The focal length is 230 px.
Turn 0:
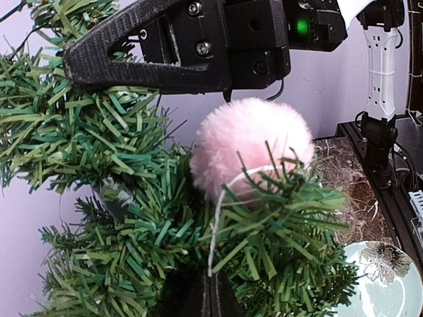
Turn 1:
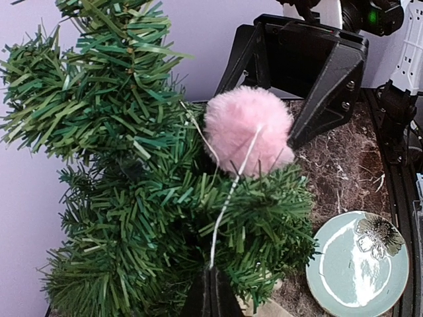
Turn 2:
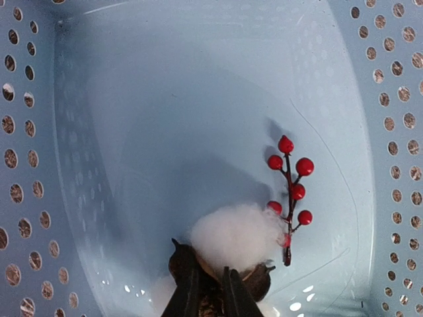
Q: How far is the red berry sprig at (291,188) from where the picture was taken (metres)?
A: The camera is 0.115 m from the red berry sprig at (291,188).
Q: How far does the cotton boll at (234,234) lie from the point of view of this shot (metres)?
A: Looks like 0.114 m.
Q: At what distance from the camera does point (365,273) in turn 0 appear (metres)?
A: 0.282 m or so.
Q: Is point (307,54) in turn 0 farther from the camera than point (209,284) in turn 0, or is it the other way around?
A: I think point (307,54) in turn 0.
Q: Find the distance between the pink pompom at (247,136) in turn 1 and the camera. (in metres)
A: The pink pompom at (247,136) in turn 1 sits about 0.121 m away.
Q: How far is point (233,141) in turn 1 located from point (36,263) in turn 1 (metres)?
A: Close to 0.577 m.
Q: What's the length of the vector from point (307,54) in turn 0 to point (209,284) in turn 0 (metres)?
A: Estimated: 0.660 m.
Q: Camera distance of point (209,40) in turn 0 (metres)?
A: Estimated at 0.101 m.
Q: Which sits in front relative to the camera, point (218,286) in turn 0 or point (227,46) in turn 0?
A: That would be point (218,286) in turn 0.
